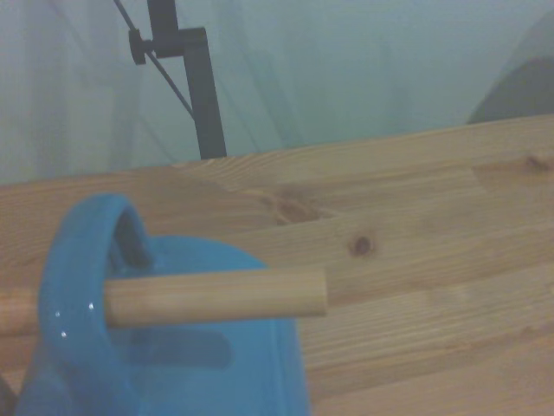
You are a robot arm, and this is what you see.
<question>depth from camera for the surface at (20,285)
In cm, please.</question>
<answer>Somewhere near 36.7 centimetres.</answer>
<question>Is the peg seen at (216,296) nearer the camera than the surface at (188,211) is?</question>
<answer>Yes</answer>
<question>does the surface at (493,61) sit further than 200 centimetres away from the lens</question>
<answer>No</answer>
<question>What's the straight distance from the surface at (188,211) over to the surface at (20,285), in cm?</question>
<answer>Around 12.9 centimetres.</answer>
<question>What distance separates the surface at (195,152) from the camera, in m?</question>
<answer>Approximately 0.825 metres.</answer>
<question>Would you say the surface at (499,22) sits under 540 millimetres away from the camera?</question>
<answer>No</answer>
